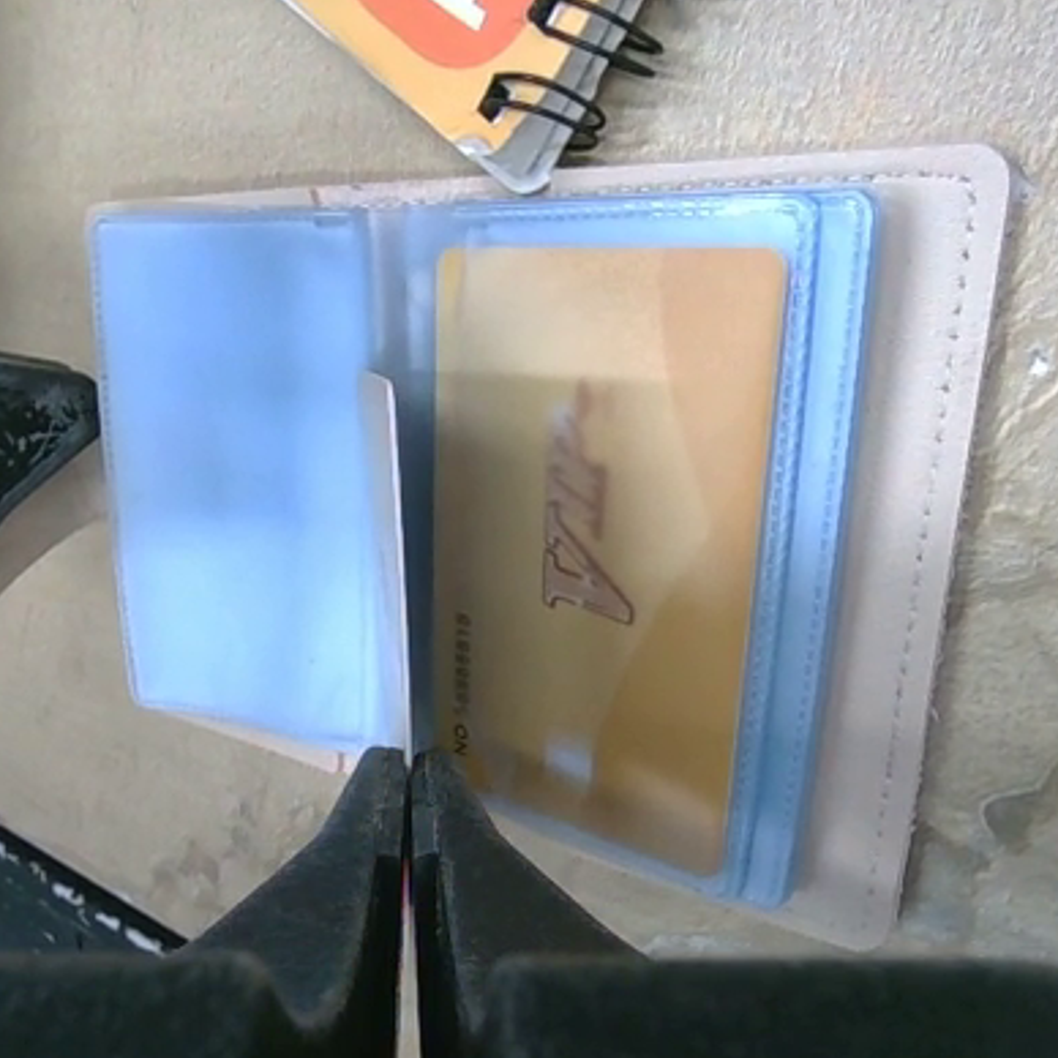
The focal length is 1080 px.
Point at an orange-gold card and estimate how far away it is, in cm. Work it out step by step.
Pixel: (603, 374)
Edges: (588, 830), (614, 250)
Size in pixels = sqrt((614 - 588)**2 + (830 - 250)**2) = 581 px
Real size ~ 8.5 cm
Distance = focal length * real size / size in pixels = 1080 * 8.5 / 581 = 15.8 cm
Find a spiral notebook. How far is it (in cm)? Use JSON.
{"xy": [500, 66], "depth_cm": 14.0}
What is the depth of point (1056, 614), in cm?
12.8
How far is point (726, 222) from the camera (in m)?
0.130
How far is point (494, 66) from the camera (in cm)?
14.0
